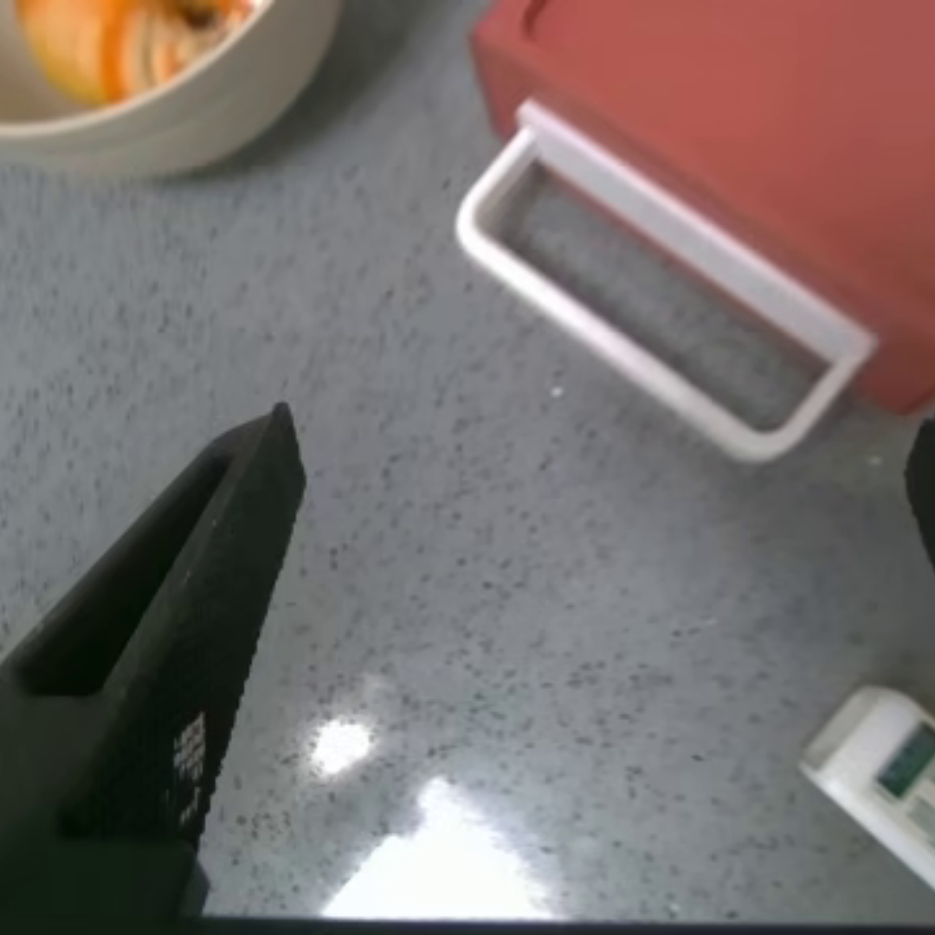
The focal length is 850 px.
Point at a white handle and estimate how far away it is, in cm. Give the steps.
Pixel: (549, 141)
Edges: (489, 168), (823, 411)
Size in pixels = sqrt((823 - 489)**2 + (411 - 168)**2) = 413 px
Real size ~ 14.8 cm
Depth = focal length * real size / size in pixels = 850 * 14.8 / 413 = 30.5 cm
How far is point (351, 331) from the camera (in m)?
0.35
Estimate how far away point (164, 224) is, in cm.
36.9
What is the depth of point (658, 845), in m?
0.31
